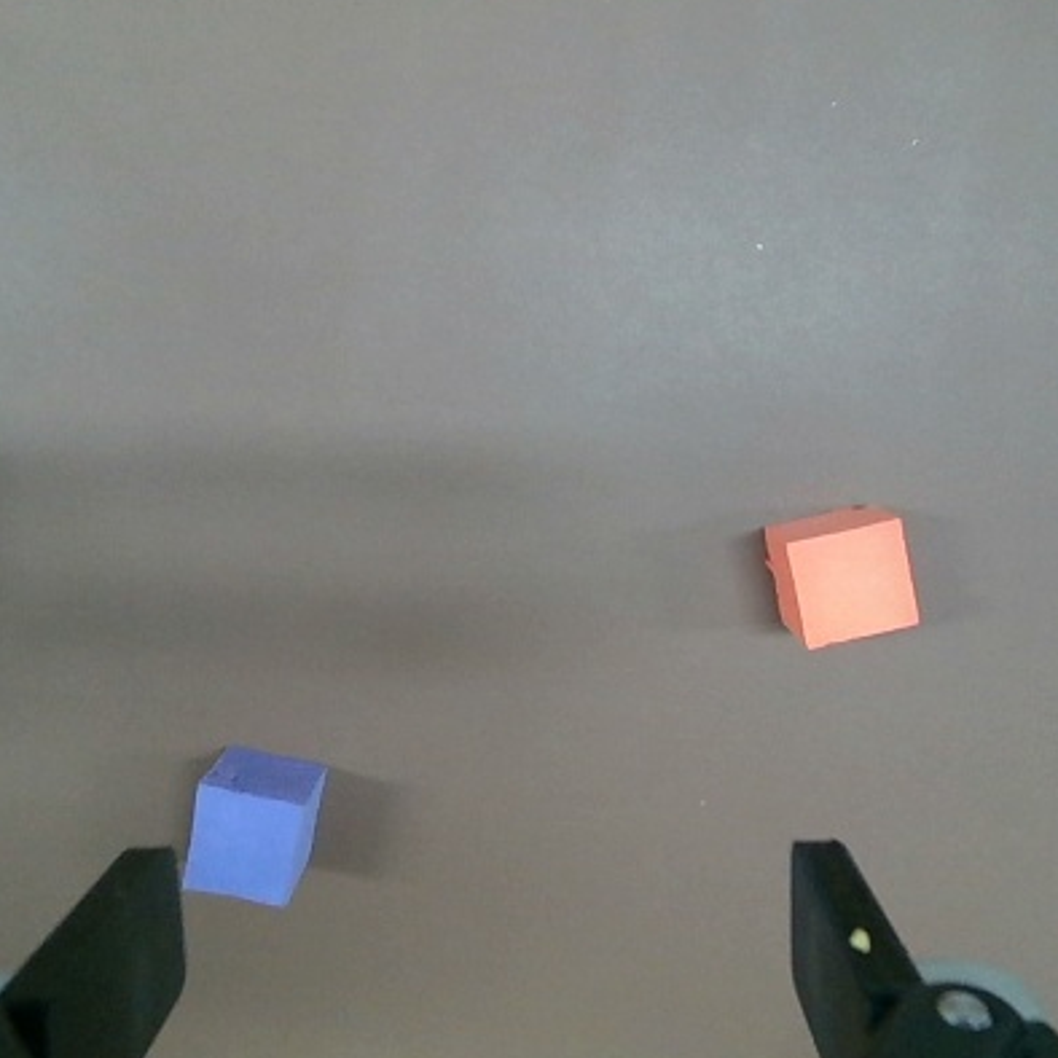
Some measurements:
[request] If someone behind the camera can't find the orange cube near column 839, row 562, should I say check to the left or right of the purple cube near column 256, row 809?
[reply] Right
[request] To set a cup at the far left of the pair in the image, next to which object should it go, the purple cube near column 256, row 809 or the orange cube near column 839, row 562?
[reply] The purple cube
